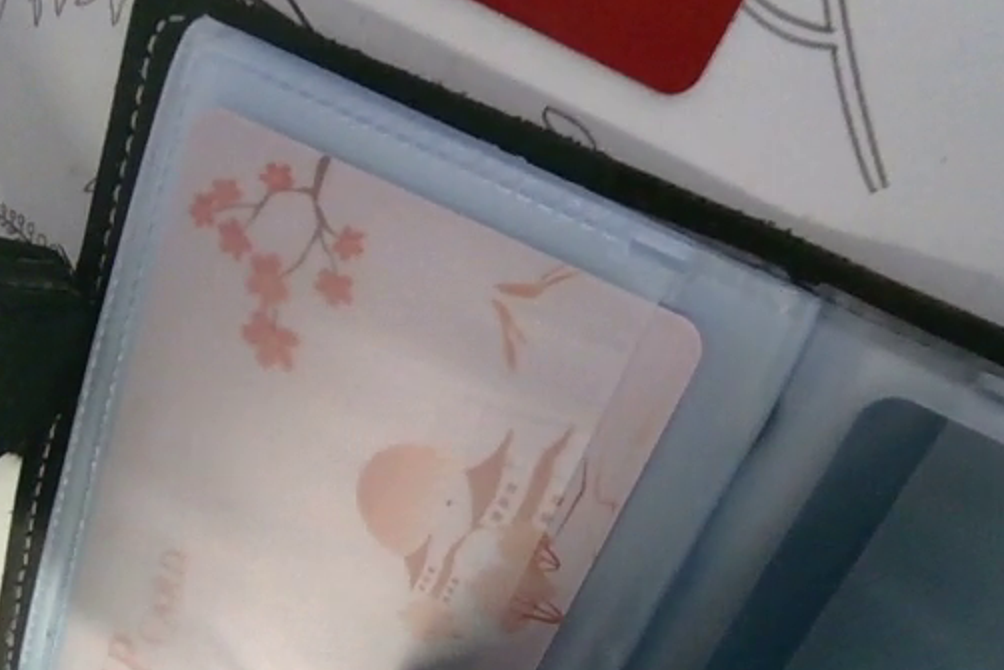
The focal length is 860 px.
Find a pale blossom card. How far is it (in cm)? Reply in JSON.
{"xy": [391, 399], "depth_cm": 8.5}
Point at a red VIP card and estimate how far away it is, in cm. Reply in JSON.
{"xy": [637, 7], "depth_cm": 7.9}
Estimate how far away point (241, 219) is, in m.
0.086
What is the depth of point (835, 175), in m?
0.077
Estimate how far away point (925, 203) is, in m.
0.075
